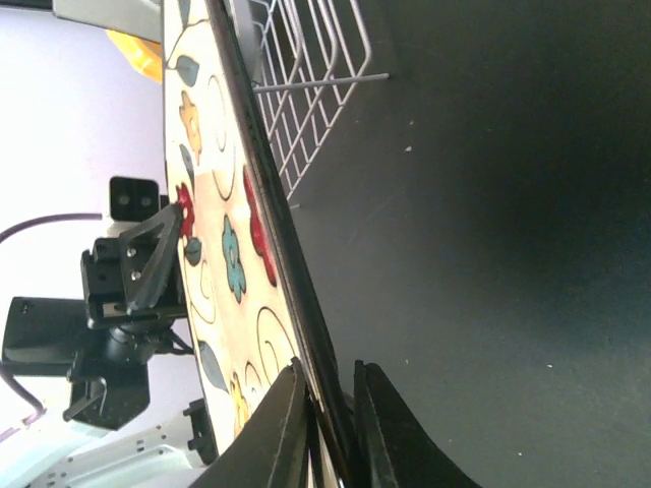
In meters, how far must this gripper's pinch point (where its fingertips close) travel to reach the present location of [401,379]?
0.248

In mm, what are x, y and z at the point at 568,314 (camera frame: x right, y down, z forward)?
(114, 32, 182)

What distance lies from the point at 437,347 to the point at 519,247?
0.102m

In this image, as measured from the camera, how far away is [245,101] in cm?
9.7

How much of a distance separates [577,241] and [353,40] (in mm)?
243

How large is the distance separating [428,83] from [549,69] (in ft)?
0.283

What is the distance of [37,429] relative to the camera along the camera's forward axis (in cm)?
39.6

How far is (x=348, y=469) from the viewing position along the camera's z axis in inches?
2.85

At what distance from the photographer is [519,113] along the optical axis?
0.636 ft

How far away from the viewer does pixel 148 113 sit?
0.828m

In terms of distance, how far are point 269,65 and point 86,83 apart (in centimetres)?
51.3

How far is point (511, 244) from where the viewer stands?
0.207m

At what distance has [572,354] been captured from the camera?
0.598ft

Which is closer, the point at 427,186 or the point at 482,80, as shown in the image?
the point at 482,80

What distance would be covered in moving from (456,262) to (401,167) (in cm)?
8.3

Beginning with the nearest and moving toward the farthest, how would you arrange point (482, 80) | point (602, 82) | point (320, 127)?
point (602, 82) → point (482, 80) → point (320, 127)

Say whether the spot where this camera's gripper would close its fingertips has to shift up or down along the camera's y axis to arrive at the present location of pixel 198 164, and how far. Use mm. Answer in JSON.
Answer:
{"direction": "up", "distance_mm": 75}

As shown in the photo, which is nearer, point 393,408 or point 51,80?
point 393,408

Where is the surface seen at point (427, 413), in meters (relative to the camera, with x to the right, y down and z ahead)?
(0.079, 0.125, 0.295)

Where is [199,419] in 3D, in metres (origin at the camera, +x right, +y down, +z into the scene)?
(-0.165, 0.236, 0.536)

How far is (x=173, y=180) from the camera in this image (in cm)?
27.6

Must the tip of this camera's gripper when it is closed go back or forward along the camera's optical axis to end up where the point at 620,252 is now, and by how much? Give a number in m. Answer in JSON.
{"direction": "forward", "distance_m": 0.063}

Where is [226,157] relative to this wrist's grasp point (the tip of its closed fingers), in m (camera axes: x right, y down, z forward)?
(-0.040, -0.068, 0.062)

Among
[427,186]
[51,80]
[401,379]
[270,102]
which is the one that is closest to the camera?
[427,186]

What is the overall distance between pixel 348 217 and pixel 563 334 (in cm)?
22.2

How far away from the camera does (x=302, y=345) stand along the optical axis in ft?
0.273

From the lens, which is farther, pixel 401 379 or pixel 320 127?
pixel 320 127
